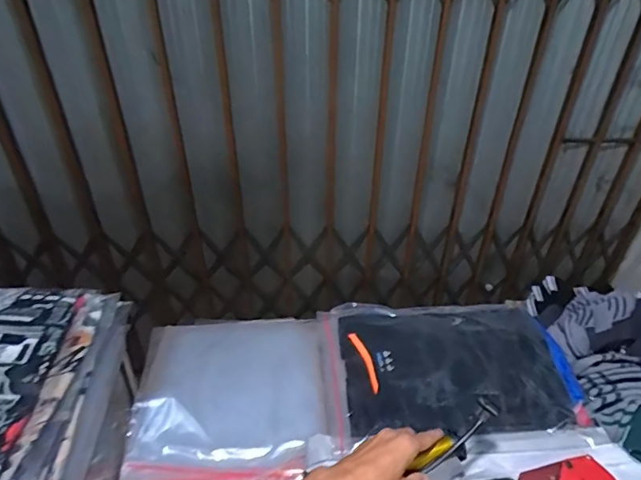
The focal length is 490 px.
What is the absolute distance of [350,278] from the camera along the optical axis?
6.557 ft

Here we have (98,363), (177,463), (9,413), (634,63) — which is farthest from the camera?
(634,63)

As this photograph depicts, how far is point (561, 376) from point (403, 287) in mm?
1262

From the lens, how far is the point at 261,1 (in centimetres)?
150.9

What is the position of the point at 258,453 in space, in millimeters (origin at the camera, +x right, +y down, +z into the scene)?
(-101, 352, 781)

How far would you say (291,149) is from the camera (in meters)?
1.749

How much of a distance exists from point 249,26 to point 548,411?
4.437ft

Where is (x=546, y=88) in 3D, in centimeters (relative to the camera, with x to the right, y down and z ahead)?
(73.0, -48.5, 156.9)

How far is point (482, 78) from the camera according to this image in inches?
62.15

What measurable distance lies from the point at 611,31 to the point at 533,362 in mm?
1206

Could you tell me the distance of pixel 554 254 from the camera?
6.202 feet

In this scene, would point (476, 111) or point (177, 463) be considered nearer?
point (177, 463)

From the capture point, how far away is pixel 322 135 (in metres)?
1.708

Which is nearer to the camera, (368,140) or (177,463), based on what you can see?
(177,463)

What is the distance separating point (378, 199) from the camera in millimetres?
1796

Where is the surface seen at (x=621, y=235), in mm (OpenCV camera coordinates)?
(1201, -19, 1860)

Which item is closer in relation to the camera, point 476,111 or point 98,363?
point 98,363

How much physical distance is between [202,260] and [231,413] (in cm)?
105.7

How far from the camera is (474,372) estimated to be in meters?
0.744

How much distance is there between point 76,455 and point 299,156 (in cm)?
130.5

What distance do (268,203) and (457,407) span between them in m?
1.258

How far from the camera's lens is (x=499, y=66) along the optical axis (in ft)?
5.086

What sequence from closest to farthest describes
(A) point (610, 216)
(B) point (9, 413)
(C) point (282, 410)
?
(B) point (9, 413), (C) point (282, 410), (A) point (610, 216)
